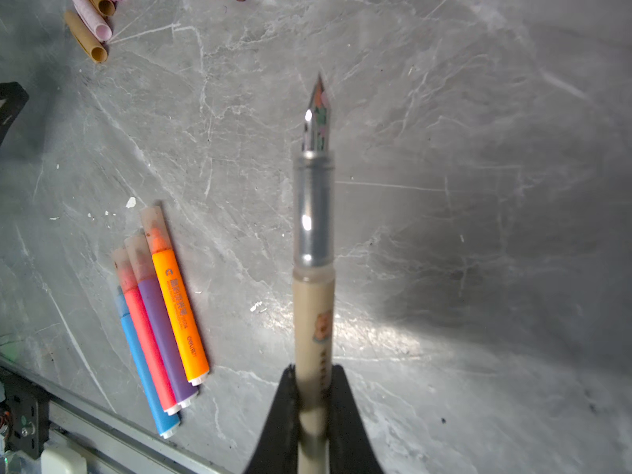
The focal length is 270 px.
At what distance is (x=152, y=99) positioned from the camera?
0.700ft

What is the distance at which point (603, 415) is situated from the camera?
0.123 meters

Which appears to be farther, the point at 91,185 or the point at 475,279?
the point at 91,185

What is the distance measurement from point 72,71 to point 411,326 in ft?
1.213

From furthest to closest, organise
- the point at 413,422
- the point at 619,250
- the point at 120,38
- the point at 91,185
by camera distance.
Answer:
the point at 91,185
the point at 120,38
the point at 413,422
the point at 619,250

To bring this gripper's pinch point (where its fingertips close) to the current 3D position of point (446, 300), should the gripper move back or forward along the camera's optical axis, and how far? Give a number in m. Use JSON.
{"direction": "forward", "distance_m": 0.047}

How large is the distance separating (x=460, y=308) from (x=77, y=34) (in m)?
0.363

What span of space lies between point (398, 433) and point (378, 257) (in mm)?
96

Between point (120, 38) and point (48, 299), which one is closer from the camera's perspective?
point (120, 38)

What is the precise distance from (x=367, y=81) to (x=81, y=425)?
0.401 metres

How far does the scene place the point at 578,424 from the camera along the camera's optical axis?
0.127 meters

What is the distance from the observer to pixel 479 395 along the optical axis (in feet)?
0.461

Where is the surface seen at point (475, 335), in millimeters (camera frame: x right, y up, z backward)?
(82, -47, -139)

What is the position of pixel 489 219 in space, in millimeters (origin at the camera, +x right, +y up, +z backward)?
(86, 8, -134)

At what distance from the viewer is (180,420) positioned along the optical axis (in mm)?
222

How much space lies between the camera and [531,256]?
5.05 inches

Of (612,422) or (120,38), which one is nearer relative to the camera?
(612,422)

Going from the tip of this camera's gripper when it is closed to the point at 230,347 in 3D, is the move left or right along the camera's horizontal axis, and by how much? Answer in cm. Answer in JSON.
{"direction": "left", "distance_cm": 6.0}

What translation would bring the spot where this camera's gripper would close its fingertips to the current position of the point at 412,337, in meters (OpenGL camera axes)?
(0.057, -0.005, -0.055)

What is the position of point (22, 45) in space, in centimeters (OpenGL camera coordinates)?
(-32.5, 19.8, -28.1)

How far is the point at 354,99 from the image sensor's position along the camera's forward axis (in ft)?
0.503

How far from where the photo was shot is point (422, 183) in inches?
5.64

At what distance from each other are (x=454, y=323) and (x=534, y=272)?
43mm

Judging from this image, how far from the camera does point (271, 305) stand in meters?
0.183

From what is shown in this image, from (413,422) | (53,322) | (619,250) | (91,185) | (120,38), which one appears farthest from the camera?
(53,322)

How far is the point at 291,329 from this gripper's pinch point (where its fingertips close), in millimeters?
85

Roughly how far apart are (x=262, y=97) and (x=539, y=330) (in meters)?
0.198
